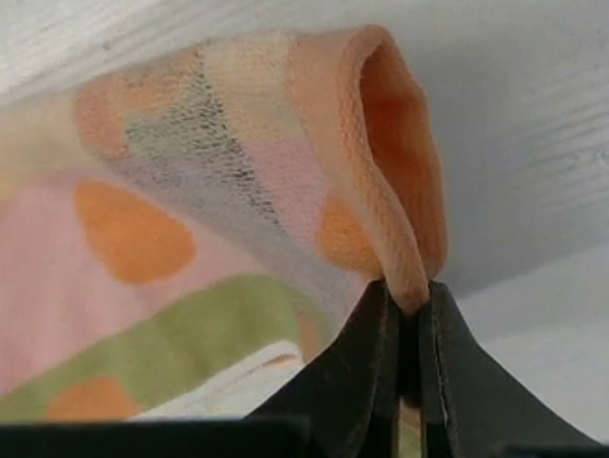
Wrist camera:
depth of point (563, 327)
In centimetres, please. 24.2cm
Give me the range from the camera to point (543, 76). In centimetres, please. 21.8cm
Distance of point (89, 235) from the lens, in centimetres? 26.4cm
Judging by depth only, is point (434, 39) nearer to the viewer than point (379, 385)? no
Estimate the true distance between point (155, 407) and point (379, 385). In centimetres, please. 20.7cm
